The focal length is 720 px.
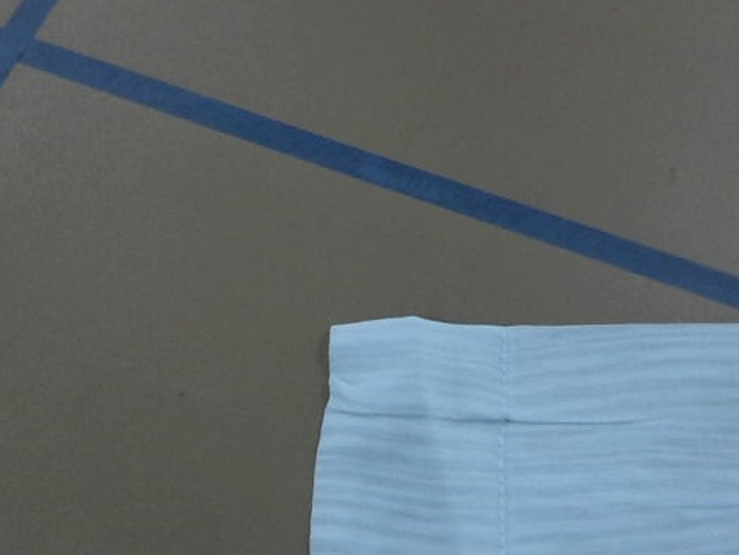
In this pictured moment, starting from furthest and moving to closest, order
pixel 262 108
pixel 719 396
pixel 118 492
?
pixel 262 108
pixel 719 396
pixel 118 492

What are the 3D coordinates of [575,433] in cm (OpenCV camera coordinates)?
(5.4, 4.1, 18.7)

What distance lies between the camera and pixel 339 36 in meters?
0.230

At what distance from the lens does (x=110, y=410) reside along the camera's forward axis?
0.592 feet

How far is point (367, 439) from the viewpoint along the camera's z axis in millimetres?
182

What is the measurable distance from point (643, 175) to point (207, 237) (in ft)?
0.429

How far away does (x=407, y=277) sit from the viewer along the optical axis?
7.93 inches

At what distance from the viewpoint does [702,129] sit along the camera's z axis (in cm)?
22.8

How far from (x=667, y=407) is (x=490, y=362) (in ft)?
0.158

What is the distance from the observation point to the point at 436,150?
0.714 feet

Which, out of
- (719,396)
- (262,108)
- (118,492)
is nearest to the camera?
(118,492)

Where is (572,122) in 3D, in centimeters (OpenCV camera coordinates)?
(6.3, -4.8, 22.5)

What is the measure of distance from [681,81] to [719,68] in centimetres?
1.5

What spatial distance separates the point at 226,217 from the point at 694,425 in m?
0.139

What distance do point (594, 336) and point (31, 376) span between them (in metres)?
0.150

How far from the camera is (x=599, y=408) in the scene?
0.191m

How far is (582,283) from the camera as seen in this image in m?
0.205

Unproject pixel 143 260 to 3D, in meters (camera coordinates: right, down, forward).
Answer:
(-0.062, -0.005, 0.197)

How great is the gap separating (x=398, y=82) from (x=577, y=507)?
134 mm

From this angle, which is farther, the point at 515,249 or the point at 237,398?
the point at 515,249

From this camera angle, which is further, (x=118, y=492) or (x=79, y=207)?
(x=79, y=207)

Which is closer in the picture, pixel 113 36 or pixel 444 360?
pixel 444 360

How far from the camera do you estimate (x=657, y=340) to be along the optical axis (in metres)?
0.199
